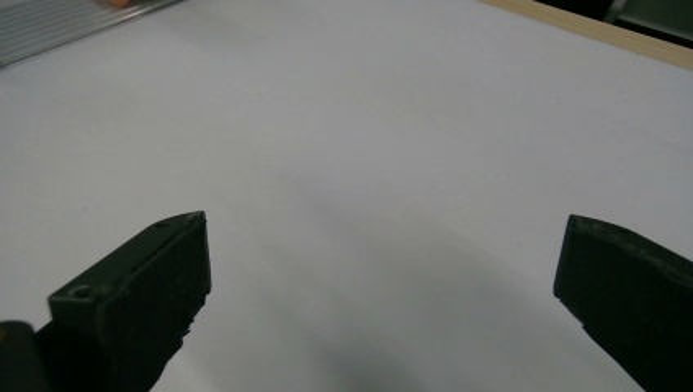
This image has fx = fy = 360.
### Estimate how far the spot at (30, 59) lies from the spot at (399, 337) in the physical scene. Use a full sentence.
The 3D distance between the spot at (399, 337) and the spot at (30, 59) comes to 333 millimeters.

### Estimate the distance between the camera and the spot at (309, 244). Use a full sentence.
The spot at (309, 244) has a depth from the camera of 175 millimeters.

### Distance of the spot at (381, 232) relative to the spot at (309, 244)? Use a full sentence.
The actual distance between the spot at (309, 244) and the spot at (381, 232) is close to 36 millimeters.

